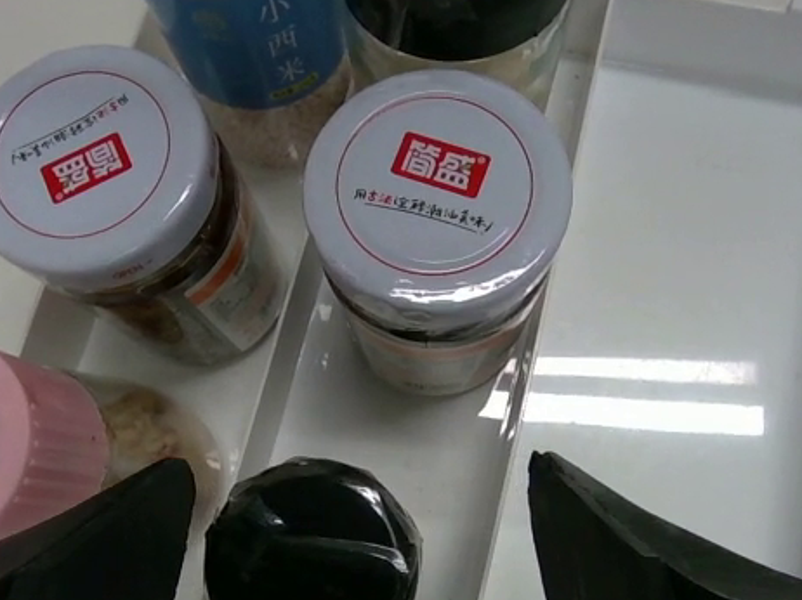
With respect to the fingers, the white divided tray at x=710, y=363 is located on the right.
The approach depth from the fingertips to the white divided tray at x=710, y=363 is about 75 millimetres.
